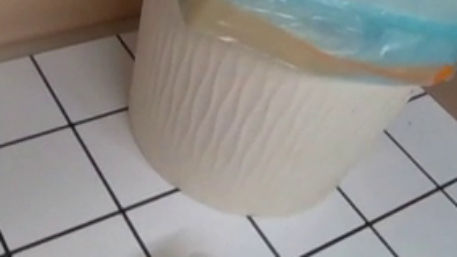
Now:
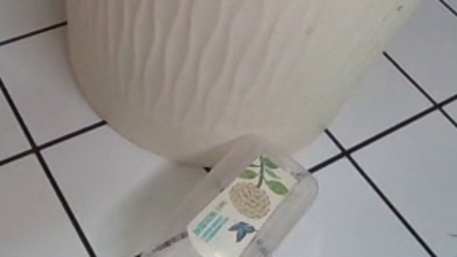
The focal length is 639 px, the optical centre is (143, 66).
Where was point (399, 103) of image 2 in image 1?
[341, 218]
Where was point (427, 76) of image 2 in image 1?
[363, 196]
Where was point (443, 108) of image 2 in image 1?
[373, 226]
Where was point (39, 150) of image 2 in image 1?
[11, 254]
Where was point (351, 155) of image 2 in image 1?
out of view
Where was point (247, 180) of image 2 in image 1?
out of view
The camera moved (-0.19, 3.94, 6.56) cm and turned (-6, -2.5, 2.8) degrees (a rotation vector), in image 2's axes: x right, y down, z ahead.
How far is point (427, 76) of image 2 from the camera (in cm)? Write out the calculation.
Match in image 1: (363, 196)
Lens distortion: small
Without the rotation = (363, 196) rotated by (6, 2.5, -2.8) degrees = (396, 118)
Parallax in y = 118 − 76 = 42 px
Pixels from centre = 118 − 66 = 52 px
Depth = (focal length × move down − pixels from centre × move ahead) ÷ parallax = (639 × 3.94 − 52 × 6.56) ÷ 42 = (2517.66 − 341.12) ÷ 42 = 2176.54 ÷ 42 = 51.8 cm
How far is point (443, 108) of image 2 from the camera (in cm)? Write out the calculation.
Match in image 1: (373, 226)
Lens distortion: small
Without the rotation = (373, 226) rotated by (6, 2.5, -2.8) degrees = (406, 147)
Parallax in y = 147 − 108 = 39 px
Pixels from centre = 147 − 66 = 81 px
Depth = (focal length × move down − pixels from centre × move ahead) ÷ parallax = (639 × 3.94 − 81 × 6.56) ÷ 39 = (2517.66 − 531.36) ÷ 39 = 1986.3 ÷ 39 = 50.9 cm
